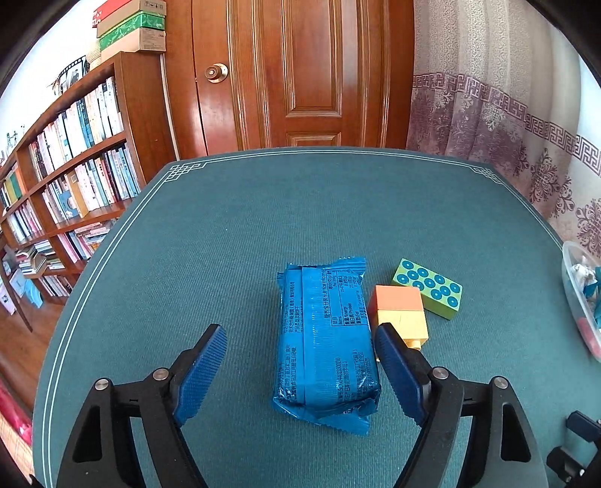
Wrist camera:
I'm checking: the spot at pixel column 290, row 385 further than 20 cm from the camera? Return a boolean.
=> False
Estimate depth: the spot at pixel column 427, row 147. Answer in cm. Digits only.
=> 49.6
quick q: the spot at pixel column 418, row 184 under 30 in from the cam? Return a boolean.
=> True
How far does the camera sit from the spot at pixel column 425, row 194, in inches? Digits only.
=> 11.2
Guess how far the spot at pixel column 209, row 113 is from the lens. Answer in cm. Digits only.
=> 61.9
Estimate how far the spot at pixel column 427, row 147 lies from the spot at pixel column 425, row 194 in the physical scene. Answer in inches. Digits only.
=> 13.4
